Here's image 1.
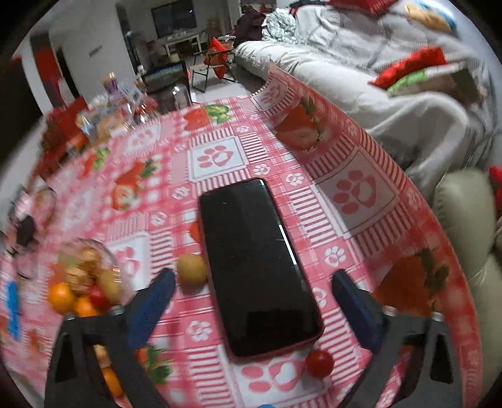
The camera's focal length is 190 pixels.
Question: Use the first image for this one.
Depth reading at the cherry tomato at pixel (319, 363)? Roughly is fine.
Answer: about 10 cm

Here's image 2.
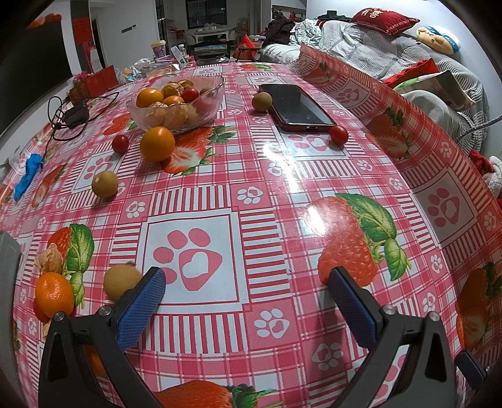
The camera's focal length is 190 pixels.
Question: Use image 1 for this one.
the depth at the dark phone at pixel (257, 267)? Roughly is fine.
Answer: about 15 cm

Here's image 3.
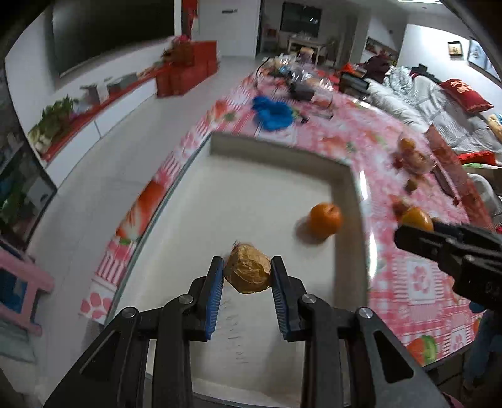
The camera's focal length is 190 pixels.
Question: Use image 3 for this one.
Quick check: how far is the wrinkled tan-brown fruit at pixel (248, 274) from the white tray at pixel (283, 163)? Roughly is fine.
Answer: about 20 cm

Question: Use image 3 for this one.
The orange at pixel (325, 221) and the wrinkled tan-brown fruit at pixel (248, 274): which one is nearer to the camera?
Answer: the wrinkled tan-brown fruit

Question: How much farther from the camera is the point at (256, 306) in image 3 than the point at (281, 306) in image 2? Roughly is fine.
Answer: 6 cm

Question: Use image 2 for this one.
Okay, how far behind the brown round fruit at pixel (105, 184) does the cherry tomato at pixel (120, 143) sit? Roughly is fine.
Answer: about 4 cm

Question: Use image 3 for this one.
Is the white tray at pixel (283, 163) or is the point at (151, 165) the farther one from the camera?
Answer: the point at (151, 165)

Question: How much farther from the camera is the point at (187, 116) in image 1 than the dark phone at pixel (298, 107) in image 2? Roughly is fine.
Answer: 9 cm

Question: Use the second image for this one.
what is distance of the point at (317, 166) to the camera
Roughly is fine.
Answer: about 17 cm

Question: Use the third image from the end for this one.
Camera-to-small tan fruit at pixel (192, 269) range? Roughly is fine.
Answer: about 14 cm

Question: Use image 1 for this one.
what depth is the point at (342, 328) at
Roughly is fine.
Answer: about 12 cm

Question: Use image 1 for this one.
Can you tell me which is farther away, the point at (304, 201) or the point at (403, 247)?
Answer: the point at (304, 201)

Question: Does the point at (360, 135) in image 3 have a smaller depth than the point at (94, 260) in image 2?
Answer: no

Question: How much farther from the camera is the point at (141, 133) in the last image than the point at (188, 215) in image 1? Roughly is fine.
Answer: 104 cm

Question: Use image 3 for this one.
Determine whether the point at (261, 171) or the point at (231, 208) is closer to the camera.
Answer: the point at (231, 208)

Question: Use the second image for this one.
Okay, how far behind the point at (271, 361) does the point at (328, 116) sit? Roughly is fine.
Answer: about 13 cm

